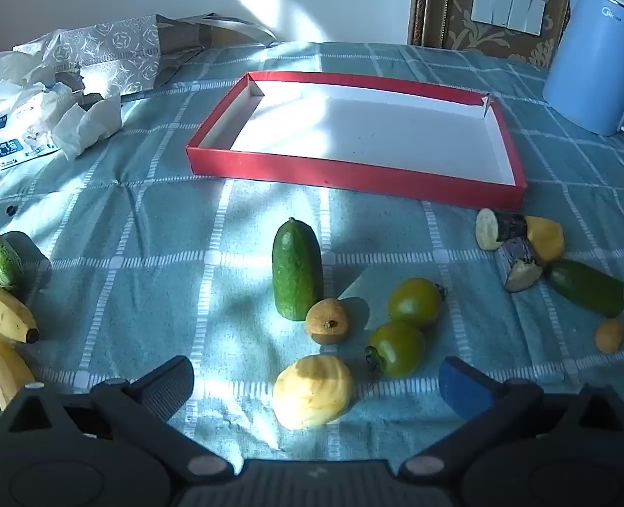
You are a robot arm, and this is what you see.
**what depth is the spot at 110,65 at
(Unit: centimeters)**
45.2

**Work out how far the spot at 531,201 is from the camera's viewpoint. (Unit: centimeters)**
32.9

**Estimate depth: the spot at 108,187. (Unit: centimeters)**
34.6

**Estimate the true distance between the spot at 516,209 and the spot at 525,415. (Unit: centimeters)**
27.5

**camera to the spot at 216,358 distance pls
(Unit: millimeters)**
230

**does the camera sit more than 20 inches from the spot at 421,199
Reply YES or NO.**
NO.

